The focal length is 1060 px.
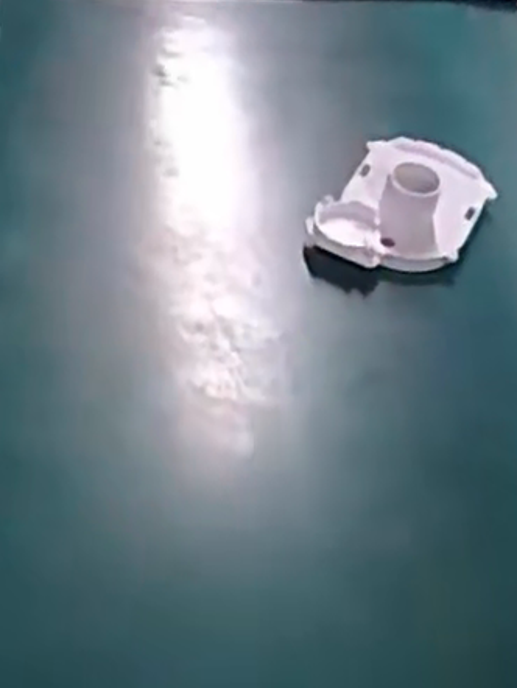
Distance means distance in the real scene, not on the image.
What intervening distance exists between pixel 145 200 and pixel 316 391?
0.449 feet

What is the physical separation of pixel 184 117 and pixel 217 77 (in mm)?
54

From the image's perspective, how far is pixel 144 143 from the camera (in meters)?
0.56

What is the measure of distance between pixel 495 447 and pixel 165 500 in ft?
0.51

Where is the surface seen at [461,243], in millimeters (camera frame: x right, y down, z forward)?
(100, -50, 536)

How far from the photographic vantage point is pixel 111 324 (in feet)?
1.58

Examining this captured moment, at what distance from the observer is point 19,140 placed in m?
0.55

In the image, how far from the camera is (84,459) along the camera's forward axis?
1.448 ft

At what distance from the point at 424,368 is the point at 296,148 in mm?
150

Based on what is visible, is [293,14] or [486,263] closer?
[486,263]

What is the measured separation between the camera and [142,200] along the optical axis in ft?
1.75

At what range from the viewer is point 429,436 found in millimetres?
488

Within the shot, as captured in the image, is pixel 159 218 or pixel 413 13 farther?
pixel 413 13

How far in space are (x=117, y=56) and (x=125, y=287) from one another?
0.596 feet

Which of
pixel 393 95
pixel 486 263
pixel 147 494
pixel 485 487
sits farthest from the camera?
pixel 393 95

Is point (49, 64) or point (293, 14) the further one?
point (293, 14)

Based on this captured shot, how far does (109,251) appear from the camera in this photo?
508 millimetres

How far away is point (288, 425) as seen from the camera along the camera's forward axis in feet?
1.53

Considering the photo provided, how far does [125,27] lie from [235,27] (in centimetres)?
7.0

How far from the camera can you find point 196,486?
1.469 feet

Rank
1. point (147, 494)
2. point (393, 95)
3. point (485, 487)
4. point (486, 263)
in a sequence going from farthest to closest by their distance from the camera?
point (393, 95), point (486, 263), point (485, 487), point (147, 494)

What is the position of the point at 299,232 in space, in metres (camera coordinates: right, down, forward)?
(0.021, -0.056, 0.533)

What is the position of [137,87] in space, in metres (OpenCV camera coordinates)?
(-0.068, -0.144, 0.587)
